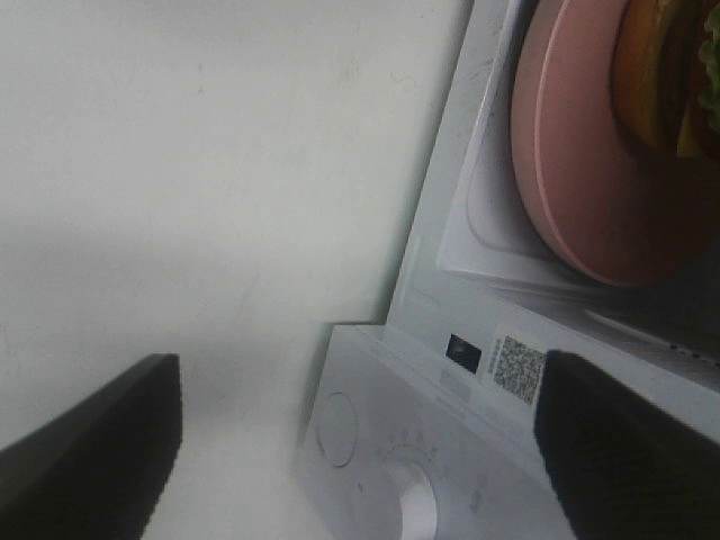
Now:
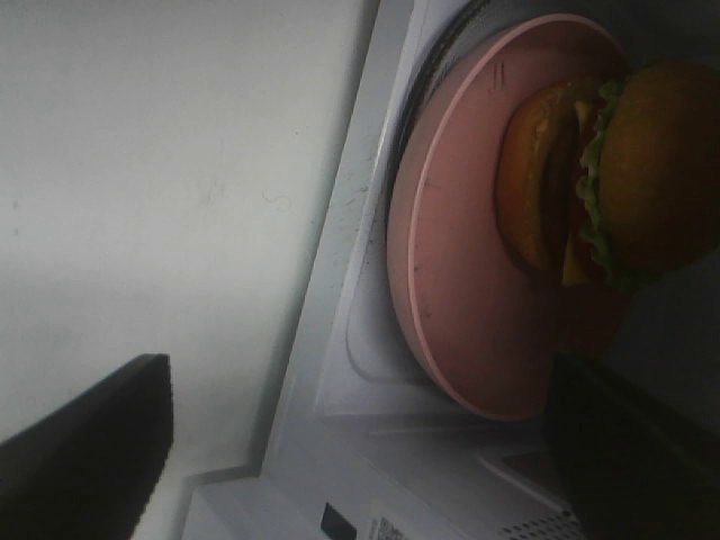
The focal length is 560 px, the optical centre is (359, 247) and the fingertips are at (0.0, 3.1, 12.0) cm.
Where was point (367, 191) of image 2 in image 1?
[492, 63]
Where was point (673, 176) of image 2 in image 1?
out of view
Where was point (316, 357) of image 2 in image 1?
[439, 219]
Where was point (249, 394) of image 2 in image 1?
[374, 262]
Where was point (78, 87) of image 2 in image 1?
out of view
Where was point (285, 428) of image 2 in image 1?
[410, 279]
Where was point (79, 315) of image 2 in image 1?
[244, 170]
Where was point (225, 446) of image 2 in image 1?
[354, 304]
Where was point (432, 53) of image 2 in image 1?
out of view
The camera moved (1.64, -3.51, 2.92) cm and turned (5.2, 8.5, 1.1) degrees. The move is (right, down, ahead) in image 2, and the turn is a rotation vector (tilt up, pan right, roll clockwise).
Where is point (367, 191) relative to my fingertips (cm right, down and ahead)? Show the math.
Same point in image 1: (492, 63)
Lens distortion: small
With the camera's turn undone = (492, 63) rotated by (-5.2, -8.5, -1.1) degrees = (401, 120)
Shift in y = 120 − 191 = -71 px
Pixels from centre = 120 − 247 = -127 px
Depth = (focal length × move down − pixels from centre × move ahead) ÷ shift = (560 × (-3.51) − (-127) × 2.92) ÷ (-71) = (-1965.6 − (-370.84)) ÷ (-71) = -1594.76 ÷ (-71) = 22.5 cm
Right of the camera = (x − centre x) × depth ÷ focal length = (367 − 359) × 22.5 ÷ 560 = 0.3 cm
Down from the camera = (y − centre y) × depth ÷ focal length = (191 − 247) × 22.5 ÷ 560 = -2.2 cm
Offset = (right, down, depth) − fingertips = (0.3, -2.2, 22.5) − (0.0, 3.1, 12.0) = (0.3, -5.3, 10.5) cm
Between the fingers? no
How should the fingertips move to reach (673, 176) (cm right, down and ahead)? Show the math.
Same point in image 1: out of view, so can't triangulate
Estimated depth ≈ 24.9 cm
Right of the camera ≈ 13.8 cm
Down from the camera ≈ -3.1 cm
Offset = (right, down, depth) − fingertips = (13.8, -3.1, 24.9) − (0.0, 3.1, 12.0) = (13.8, -6.2, 12.9) cm
Between the fingers? no
